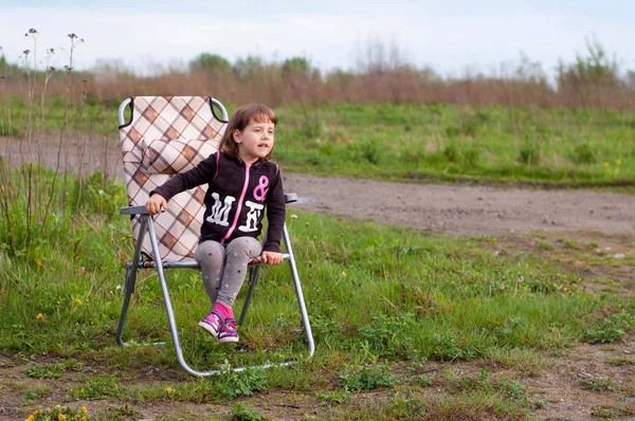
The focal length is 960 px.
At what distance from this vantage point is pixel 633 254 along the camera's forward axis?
8.04 m

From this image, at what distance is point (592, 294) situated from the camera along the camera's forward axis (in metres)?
6.49

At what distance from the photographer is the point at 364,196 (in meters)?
10.6

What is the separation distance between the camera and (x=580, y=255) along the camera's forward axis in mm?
7879

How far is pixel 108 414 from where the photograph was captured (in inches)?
157

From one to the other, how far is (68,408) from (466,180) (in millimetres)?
8890

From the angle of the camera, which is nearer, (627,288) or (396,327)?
(396,327)

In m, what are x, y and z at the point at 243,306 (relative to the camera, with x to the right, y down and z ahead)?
(-0.41, 0.54, 5.38)

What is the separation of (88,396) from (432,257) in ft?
11.2

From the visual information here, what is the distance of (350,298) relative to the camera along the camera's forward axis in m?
5.99

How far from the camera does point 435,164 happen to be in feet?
42.7

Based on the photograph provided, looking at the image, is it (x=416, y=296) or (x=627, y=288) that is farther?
(x=627, y=288)

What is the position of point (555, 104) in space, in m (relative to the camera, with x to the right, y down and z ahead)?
(4.73, -2.12, 19.11)

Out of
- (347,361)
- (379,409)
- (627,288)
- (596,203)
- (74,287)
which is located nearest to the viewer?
(379,409)

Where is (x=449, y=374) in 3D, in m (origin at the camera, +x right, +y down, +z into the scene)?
(0.63, 0.79, 4.59)

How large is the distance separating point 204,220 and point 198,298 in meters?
1.20

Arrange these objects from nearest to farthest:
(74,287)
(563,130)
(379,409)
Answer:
(379,409) < (74,287) < (563,130)

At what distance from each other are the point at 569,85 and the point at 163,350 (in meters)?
16.2

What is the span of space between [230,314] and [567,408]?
1.64 metres

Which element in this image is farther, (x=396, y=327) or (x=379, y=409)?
(x=396, y=327)

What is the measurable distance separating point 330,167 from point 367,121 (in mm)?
6644

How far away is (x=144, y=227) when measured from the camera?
4758 millimetres

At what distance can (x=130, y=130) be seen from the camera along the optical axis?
18.0 feet
